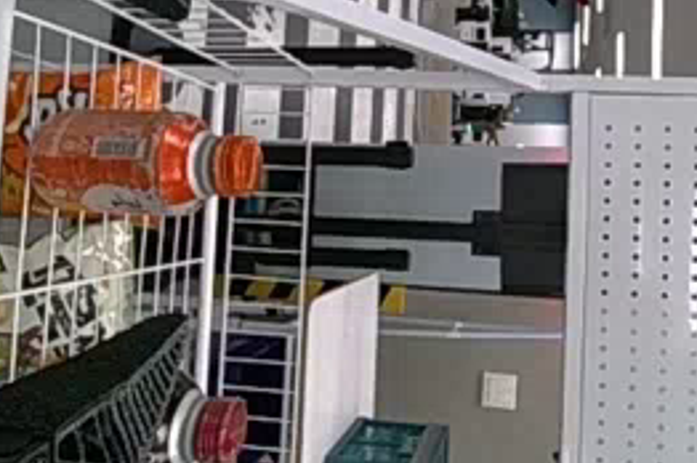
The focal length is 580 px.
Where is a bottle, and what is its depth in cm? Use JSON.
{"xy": [118, 160], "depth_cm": 33.4}
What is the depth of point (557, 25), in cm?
693.4
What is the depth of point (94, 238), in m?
0.550
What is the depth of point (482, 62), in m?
0.456
